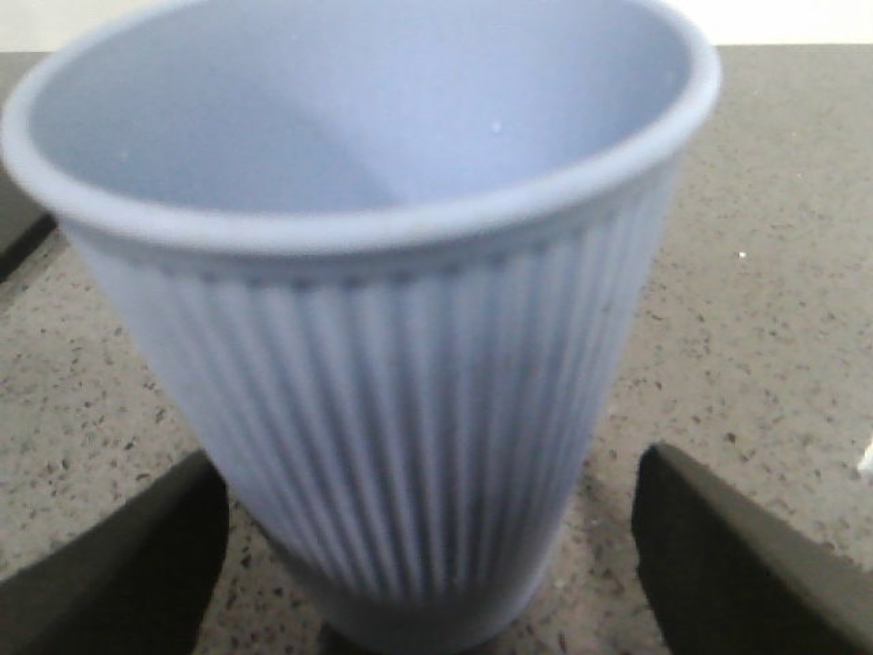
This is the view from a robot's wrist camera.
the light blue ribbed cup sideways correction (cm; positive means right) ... -0.8
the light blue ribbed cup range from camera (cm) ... 5.4
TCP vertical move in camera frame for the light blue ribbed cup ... up
